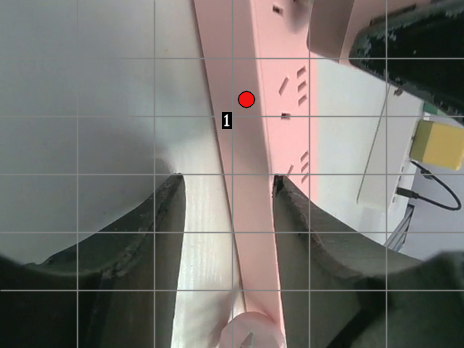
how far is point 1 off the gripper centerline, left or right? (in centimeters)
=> 0.7 cm right
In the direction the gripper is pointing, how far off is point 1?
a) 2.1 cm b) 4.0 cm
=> a
